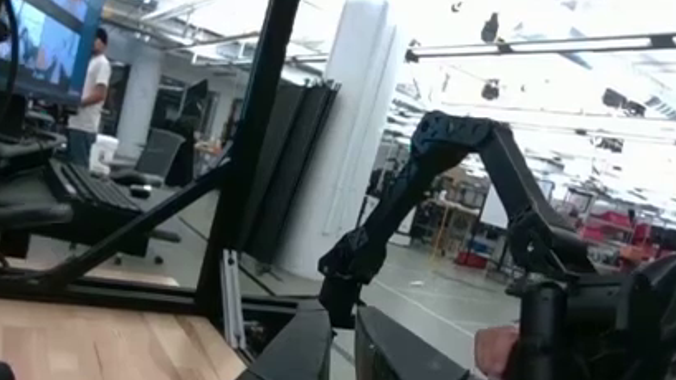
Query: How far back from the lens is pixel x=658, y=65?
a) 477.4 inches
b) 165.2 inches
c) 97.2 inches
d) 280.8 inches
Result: b)
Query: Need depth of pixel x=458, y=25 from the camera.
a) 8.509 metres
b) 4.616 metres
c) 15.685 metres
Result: b)
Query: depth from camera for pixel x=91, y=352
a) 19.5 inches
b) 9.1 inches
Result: a)
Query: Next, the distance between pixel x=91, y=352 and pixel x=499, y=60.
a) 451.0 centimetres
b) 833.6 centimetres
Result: a)
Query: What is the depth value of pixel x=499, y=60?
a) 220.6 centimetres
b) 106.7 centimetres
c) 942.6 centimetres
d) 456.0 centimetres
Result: d)
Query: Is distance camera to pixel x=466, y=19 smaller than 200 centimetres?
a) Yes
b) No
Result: b)
